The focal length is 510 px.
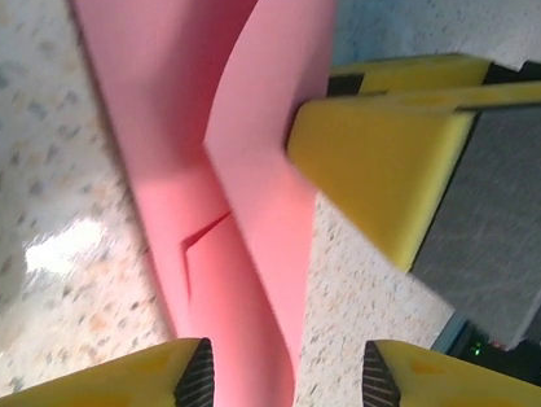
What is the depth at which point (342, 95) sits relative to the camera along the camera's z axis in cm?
14.1

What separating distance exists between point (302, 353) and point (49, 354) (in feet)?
0.384

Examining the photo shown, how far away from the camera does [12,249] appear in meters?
0.094

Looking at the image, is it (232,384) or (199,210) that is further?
(232,384)

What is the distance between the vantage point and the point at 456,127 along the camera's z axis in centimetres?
9.4

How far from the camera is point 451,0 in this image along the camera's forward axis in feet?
0.761

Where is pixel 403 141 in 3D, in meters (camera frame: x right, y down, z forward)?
(0.027, -0.012, 0.100)

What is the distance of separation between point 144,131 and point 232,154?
0.064ft

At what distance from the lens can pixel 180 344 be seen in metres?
0.086

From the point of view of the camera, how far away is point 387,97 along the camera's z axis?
0.369 ft

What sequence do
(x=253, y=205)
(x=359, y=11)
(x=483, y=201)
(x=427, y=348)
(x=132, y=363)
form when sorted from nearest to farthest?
(x=132, y=363) < (x=483, y=201) < (x=253, y=205) < (x=359, y=11) < (x=427, y=348)

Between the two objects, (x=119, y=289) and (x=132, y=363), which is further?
(x=119, y=289)

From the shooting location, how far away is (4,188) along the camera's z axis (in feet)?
0.293

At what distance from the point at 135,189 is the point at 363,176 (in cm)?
5.0

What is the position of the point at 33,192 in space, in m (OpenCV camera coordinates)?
(-0.044, -0.002, 0.094)

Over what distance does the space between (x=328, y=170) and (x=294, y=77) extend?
0.024m

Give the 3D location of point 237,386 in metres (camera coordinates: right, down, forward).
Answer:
(-0.010, 0.055, 0.153)

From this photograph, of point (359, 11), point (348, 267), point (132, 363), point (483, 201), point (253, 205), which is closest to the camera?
point (132, 363)

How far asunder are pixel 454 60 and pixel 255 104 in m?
0.079

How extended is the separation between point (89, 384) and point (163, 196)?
0.052 metres

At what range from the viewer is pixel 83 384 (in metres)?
0.073

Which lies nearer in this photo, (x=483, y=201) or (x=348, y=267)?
(x=483, y=201)

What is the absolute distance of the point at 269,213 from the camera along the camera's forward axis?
0.126 metres
